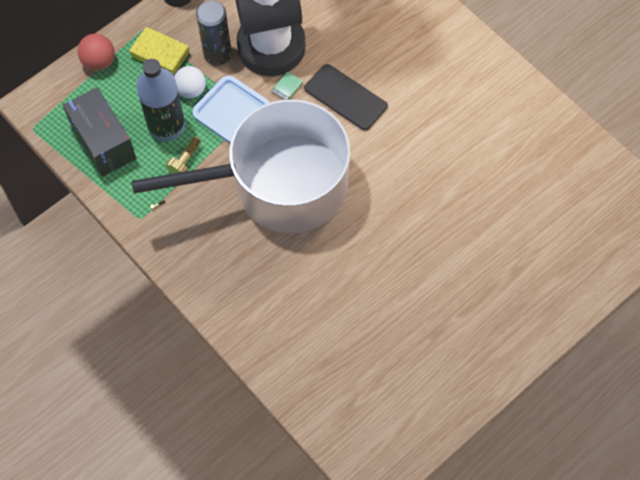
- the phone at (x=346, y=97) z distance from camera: 2.22m
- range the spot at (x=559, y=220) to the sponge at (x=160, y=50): 0.78m
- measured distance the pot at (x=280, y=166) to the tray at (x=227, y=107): 0.16m
